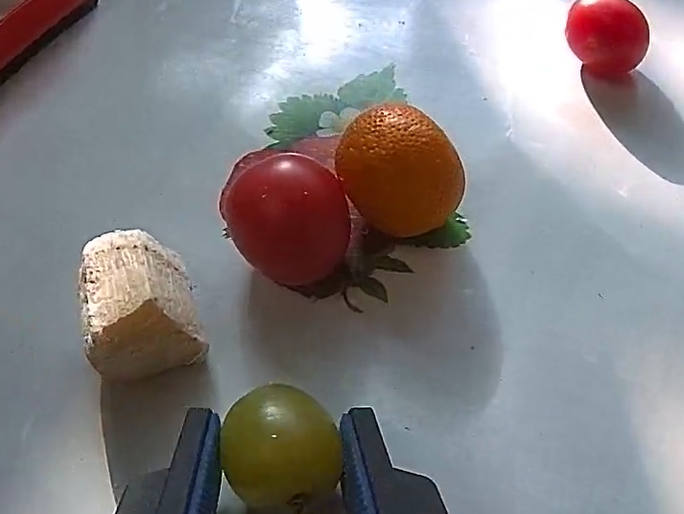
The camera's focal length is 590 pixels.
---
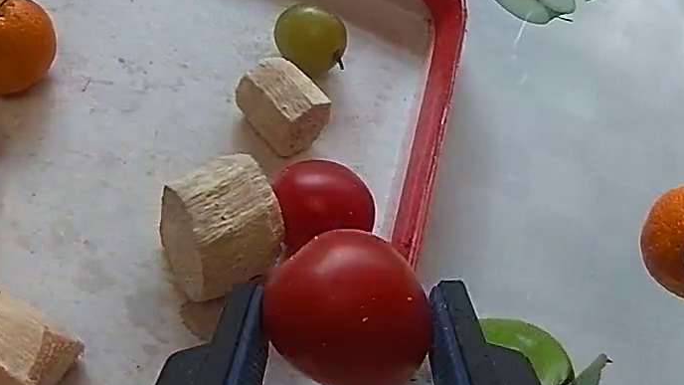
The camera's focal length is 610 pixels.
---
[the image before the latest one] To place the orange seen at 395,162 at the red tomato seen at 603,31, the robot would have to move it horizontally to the right in the image.
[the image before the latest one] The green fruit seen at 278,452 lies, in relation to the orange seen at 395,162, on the left side of it in the image.
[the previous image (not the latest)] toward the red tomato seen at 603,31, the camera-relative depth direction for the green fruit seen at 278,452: farther
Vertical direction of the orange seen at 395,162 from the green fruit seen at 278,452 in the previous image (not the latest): up
